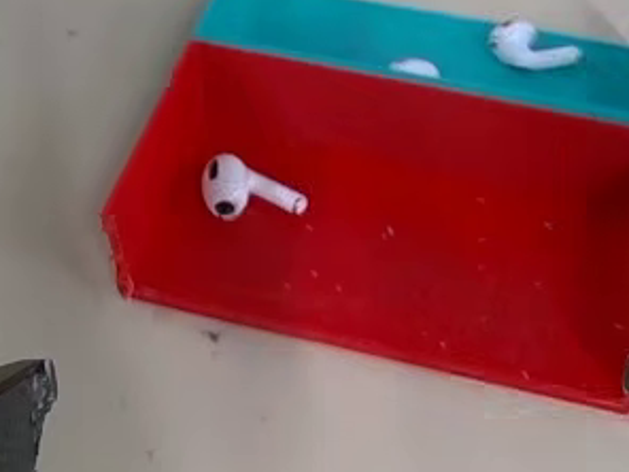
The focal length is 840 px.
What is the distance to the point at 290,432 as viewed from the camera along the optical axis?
0.223 m

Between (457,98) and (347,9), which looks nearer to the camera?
(457,98)

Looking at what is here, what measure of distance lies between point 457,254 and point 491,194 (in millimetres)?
27

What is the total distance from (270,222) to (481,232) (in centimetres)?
6.6

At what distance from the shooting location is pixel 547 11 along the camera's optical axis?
33.0 cm

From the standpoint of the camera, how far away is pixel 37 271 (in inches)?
9.80

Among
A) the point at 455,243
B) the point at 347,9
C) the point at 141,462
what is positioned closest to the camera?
the point at 141,462

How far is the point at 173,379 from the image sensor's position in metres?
0.231

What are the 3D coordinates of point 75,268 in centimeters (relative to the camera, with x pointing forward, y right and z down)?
(25.0, -7.1, 1.0)

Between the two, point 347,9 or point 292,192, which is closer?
point 292,192

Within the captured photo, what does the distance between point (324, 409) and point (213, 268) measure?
0.056 m

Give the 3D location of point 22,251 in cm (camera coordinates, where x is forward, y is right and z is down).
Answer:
(25.3, -8.8, 0.5)

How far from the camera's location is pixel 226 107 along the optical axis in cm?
27.4

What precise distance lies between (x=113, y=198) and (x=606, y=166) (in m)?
0.148

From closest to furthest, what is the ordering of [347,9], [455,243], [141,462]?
[141,462], [455,243], [347,9]

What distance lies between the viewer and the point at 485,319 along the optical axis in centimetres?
24.6

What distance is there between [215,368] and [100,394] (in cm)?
3.2

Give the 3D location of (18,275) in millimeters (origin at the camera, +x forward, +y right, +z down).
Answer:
(248, -88, 12)

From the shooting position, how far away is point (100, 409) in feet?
0.737

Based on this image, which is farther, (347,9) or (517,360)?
(347,9)

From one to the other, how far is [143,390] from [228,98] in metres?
0.098

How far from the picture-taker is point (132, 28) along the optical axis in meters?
0.313

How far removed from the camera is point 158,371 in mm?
232
